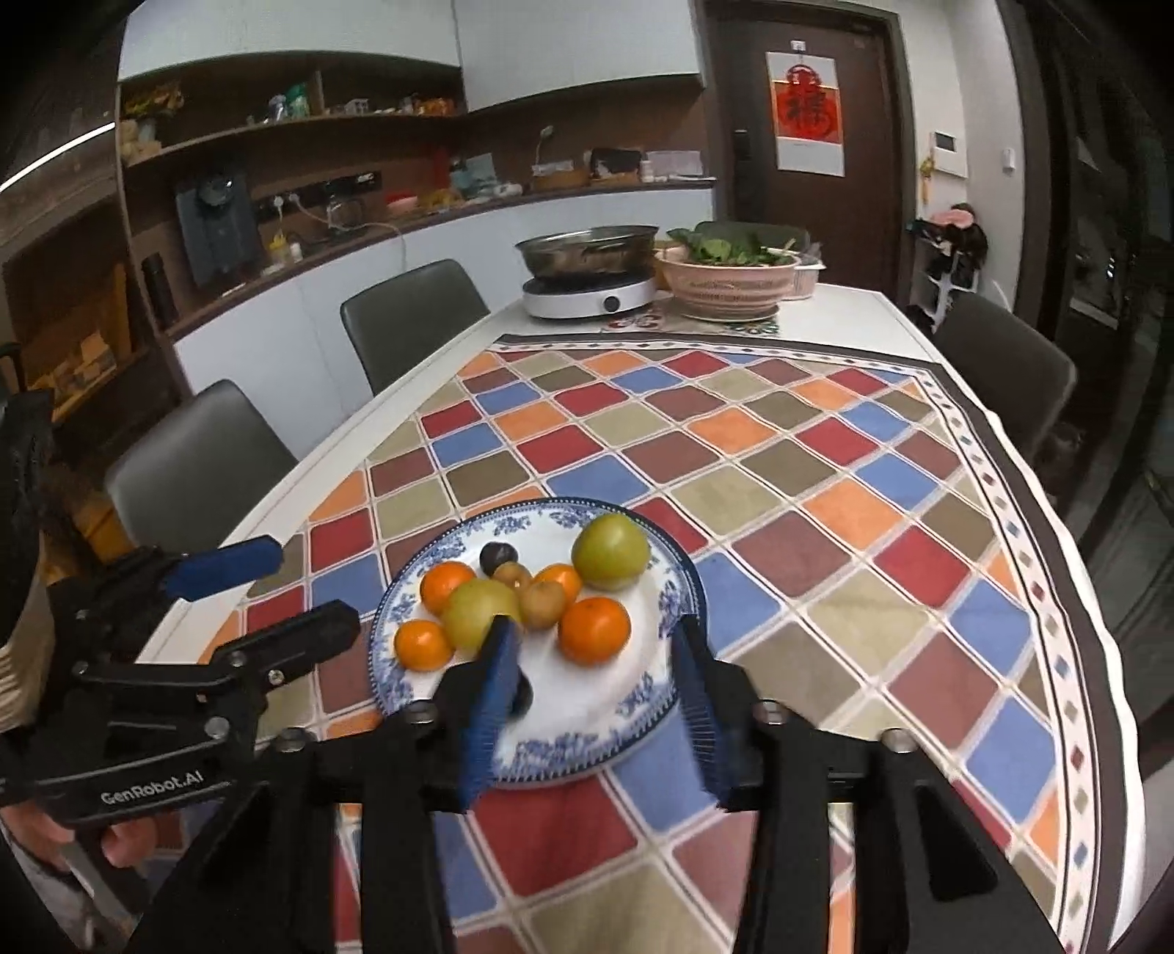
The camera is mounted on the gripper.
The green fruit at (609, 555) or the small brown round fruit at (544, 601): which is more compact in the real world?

the small brown round fruit

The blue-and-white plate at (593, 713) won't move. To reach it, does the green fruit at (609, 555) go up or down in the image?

down

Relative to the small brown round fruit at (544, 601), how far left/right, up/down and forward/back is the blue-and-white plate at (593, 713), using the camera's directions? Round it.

right by 1 inch; down by 2 inches; back by 1 inch

